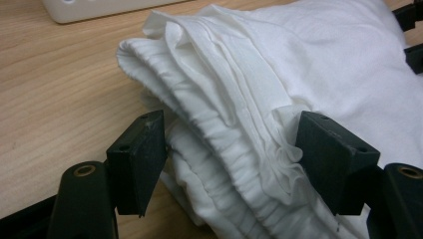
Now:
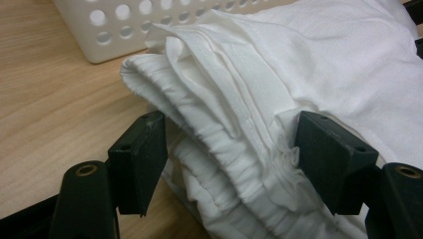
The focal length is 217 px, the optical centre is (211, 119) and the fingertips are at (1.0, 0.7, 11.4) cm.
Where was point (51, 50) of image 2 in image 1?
[15, 8]
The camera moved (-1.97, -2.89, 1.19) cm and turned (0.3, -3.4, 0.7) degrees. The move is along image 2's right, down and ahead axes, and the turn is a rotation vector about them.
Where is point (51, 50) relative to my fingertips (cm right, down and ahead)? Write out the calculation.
Same point in image 1: (15, 8)
Lens distortion: small
Corrected for the turn = (15, 8) rotated by (-0.3, 3.4, -0.7) degrees = (36, 17)
Shift in y = 17 - 50 = -33 px
Pixels from centre = 17 - 119 = -102 px
Depth = (focal length * move down - pixels from centre * move ahead) / shift = (217 * (-2.89) - (-102) * 1.19) / (-33) = (-627.13 - (-121.38)) / (-33) = -505.75 / (-33) = 15.3 cm
Right of the camera ≈ -11.4 cm
Down from the camera ≈ -5.0 cm
From the fingertips = (right, down, depth) - fingertips = (-11.4, -5.0, 15.3) - (1.0, 0.7, 11.4) = (-12.4, -5.7, 3.9) cm
Between the fingers? no
